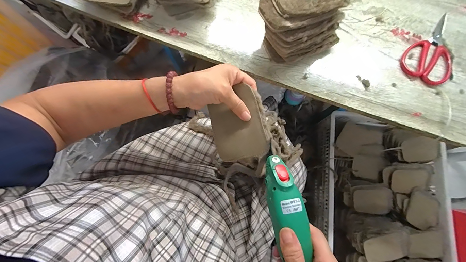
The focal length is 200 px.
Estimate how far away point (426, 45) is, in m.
0.426
